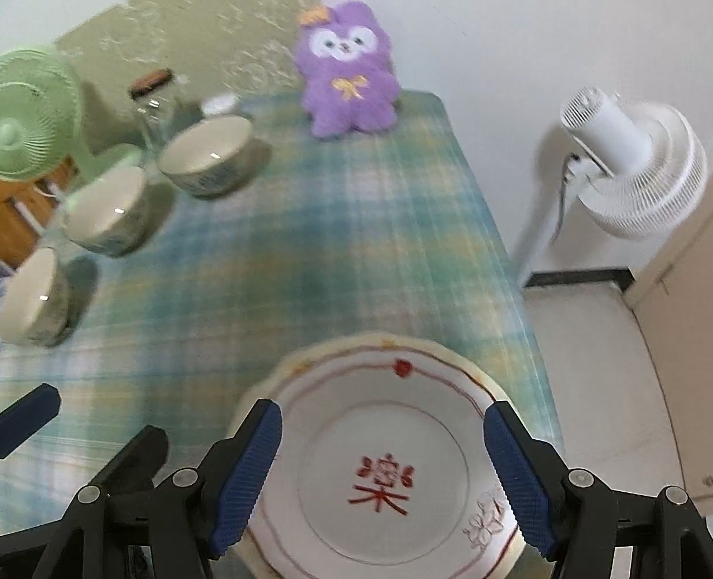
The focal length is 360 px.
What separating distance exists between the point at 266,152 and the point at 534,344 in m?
0.410

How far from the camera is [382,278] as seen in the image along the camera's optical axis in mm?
329

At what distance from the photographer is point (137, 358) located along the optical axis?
0.983 feet

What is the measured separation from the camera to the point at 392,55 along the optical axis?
1.633 ft

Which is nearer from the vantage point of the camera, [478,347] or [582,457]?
[478,347]

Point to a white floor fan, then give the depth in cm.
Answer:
(632, 167), 43.4 cm

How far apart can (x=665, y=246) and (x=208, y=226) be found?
1.269 meters

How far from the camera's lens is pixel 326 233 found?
366mm

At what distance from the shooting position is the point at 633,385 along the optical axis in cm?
90.5

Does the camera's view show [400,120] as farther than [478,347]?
Yes

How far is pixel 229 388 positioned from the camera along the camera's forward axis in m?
0.279

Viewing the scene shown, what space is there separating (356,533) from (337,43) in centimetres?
53.5

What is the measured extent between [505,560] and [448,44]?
2.165ft

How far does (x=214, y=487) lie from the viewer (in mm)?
69

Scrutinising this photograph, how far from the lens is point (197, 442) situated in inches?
9.98

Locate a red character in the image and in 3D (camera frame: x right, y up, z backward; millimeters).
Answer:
[384,472], at (17, -120, -211)

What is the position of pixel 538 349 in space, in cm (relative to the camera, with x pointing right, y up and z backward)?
(15.7, -5.1, -27.8)

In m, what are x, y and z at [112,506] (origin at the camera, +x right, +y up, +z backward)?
(-0.064, -0.053, -0.062)

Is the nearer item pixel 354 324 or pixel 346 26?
pixel 354 324
